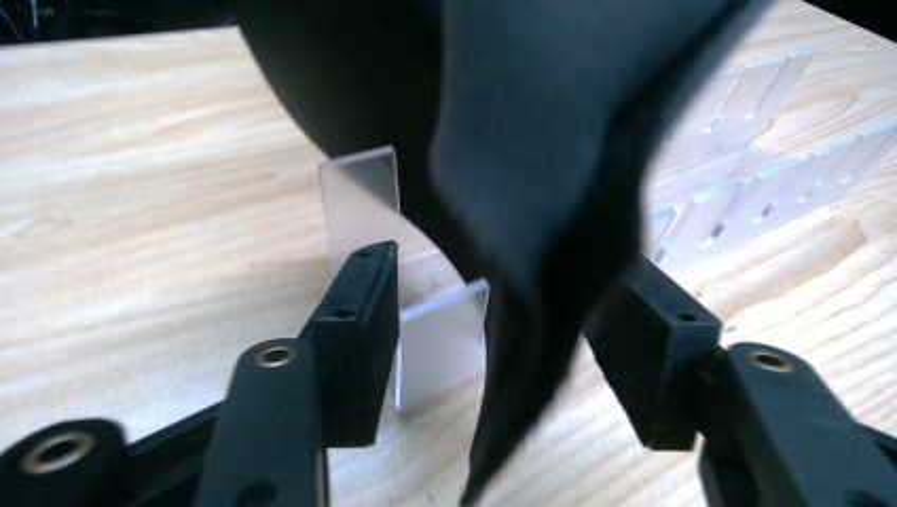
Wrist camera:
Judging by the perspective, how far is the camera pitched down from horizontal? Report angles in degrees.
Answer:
49
